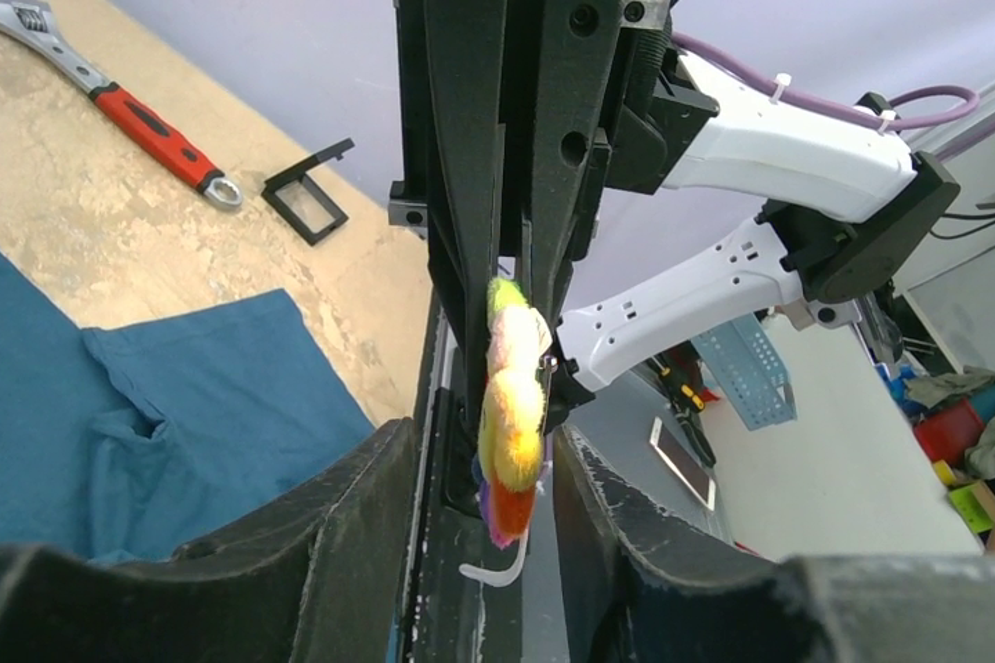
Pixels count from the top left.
Input: What size is the brooch at column 516, row 415 along its longest edge (centimetres)? Digits only.
Output: 6.7
Input: Which is further into the scene, the red-handled wrench at column 126, row 111 or the brooch at column 516, row 415?
Output: red-handled wrench
